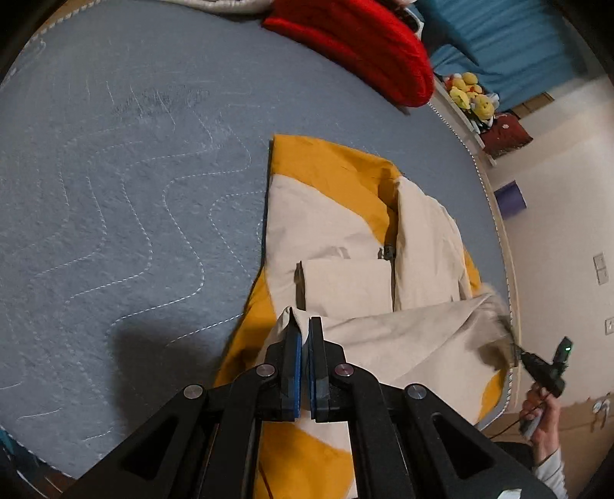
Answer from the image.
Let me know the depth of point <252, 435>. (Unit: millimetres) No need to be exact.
50 millimeters
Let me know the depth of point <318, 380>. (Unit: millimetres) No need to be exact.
74 millimeters
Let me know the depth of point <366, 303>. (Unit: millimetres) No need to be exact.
234 millimeters
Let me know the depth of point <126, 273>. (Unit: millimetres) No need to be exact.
149 millimeters
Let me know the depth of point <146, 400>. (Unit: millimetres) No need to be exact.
129 millimeters
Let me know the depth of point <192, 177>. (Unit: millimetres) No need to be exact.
203 millimeters
